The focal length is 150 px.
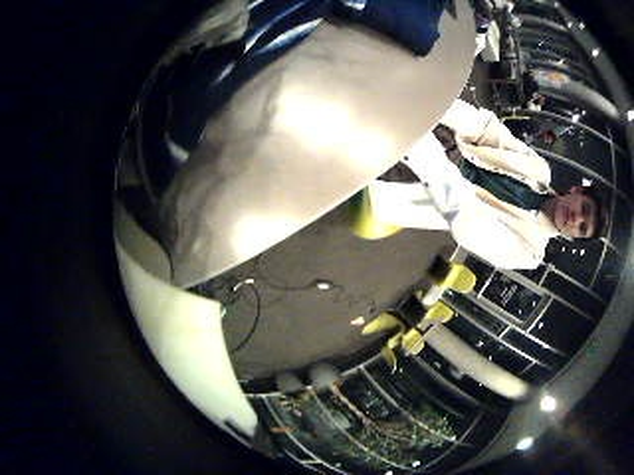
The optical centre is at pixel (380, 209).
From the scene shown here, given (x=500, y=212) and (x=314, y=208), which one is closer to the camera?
(x=314, y=208)

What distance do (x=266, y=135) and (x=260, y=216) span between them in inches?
2.01

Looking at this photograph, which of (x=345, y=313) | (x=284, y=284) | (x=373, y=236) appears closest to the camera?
(x=373, y=236)

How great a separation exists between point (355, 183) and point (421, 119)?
9.7 centimetres

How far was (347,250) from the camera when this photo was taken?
1.16 metres

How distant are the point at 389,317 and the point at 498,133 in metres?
2.57

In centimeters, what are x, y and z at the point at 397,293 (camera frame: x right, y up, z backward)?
(25.6, -129.5, -207.6)

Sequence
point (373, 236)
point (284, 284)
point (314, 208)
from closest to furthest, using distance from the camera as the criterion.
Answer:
point (314, 208)
point (373, 236)
point (284, 284)

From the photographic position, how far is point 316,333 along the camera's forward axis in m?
1.29

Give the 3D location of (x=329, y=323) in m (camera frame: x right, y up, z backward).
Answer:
(-0.574, -1.299, -1.371)

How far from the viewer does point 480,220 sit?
1.101ft

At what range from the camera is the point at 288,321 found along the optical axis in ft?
3.31

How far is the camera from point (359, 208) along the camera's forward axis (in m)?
0.62

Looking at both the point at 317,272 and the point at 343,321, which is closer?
the point at 317,272

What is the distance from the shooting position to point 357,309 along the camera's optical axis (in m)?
1.59

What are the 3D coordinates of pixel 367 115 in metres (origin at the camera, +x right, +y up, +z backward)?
(-0.010, 0.072, -0.103)

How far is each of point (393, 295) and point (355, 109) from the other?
2.38 m

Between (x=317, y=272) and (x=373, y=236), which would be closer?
(x=373, y=236)

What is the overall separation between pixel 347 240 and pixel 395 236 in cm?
54.4

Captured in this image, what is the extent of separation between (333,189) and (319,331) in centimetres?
198.3

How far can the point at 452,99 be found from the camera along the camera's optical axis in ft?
0.52

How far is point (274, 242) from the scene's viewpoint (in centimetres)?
9.2

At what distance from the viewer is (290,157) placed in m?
0.08
